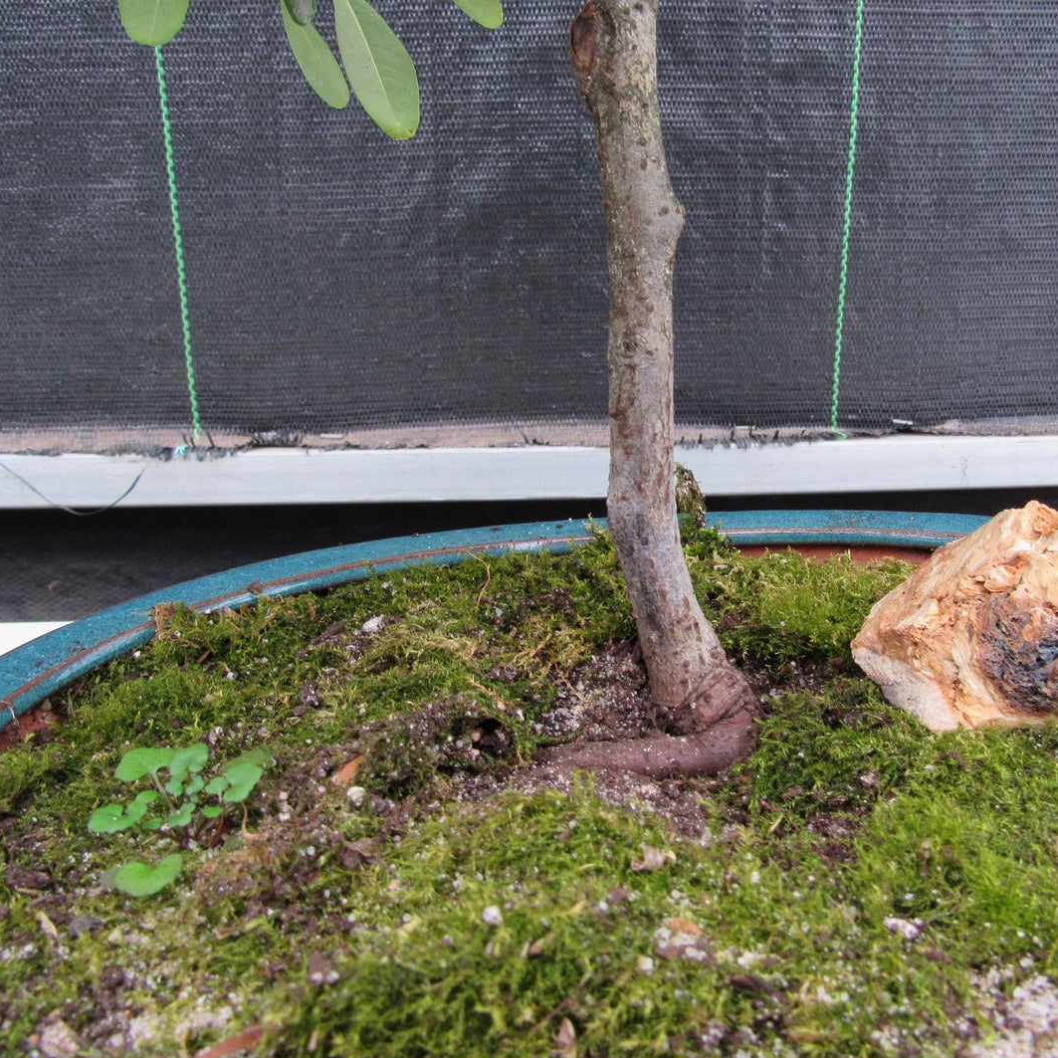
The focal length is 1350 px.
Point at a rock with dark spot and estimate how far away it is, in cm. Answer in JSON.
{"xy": [1016, 620], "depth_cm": 35.2}
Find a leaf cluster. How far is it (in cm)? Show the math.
Pixel: (173, 804)
Edge pixels: (102, 876), (264, 749)
Size in the image = √((264 - 102)² + (876 - 749)²) = 206 px
Actual size ≈ 5.0 cm
Distance = focal length × actual size / size in the image = 1350 × 5.0 / 206 = 32.8 cm
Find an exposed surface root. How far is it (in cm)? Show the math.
Pixel: (662, 752)
Edge pixels: (535, 761), (757, 739)
Size in the image = √((757 - 535)² + (761 - 739)²) = 223 px
Actual size ≈ 6.0 cm
Distance = focal length × actual size / size in the image = 1350 × 6.0 / 223 = 36.3 cm
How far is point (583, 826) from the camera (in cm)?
32.2
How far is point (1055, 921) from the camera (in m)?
0.302
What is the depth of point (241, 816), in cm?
34.1
